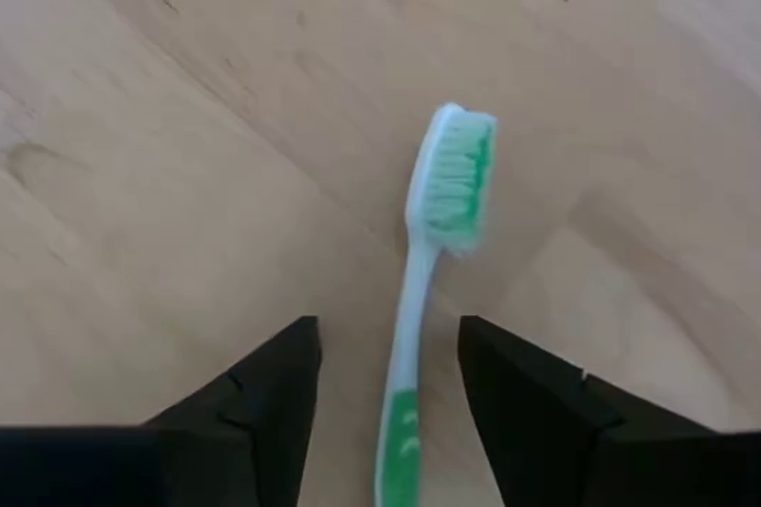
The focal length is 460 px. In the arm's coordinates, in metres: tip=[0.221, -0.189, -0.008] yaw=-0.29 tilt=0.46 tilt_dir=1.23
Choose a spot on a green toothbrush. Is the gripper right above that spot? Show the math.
Green toothbrush: pixel (415, 288)
Going straight down, the gripper lands at: (386, 332)
Gap right in the image ≈ 0.006 m
Gap up in the image ≈ 0.011 m
Image right, in the arm's axes = (cos(yaw), sin(yaw)) = (cos(-0.29), sin(-0.29)) = (0.958, -0.286)
Image up, in the arm's axes = (-sin(yaw), cos(yaw)) = (0.286, 0.958)
Move = gap right × image right + gap up × image up = 0.006 × (0.958, -0.286) + 0.011 × (0.286, 0.958) = (0.009, 0.009) m
Goal = tip + move = (0.221, -0.189) + (0.009, 0.009) = (0.230, -0.180) m
Distance to move = √(0.009² + 0.009²) = 0.013 m
Lined up (within 0.02 m)? 0.013 < 0.02, so yes
